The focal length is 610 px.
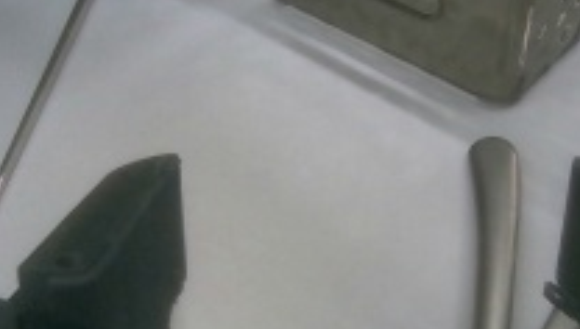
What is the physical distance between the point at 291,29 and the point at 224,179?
102 millimetres

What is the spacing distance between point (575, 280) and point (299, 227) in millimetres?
140

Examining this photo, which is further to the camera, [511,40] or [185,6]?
[185,6]

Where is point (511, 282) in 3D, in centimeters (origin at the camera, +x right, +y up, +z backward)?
(7.3, -3.9, -19.7)

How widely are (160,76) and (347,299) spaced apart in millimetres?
155

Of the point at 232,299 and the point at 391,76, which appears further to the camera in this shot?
the point at 391,76

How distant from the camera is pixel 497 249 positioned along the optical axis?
0.205 m

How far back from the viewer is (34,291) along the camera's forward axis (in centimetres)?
6.8

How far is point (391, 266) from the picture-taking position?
210 millimetres

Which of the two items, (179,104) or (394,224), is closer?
(394,224)

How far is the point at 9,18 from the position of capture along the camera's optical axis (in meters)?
0.359

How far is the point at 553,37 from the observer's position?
24.5 cm

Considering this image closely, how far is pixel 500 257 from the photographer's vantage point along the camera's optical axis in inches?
7.98

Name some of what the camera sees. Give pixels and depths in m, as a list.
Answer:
- spoon handle (489,280): 0.198 m

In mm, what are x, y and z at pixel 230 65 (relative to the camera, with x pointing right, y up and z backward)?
(-29, 49, -299)

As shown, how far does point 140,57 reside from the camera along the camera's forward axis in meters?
0.315

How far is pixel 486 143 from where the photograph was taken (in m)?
0.235

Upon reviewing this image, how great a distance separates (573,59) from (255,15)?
6.33 inches
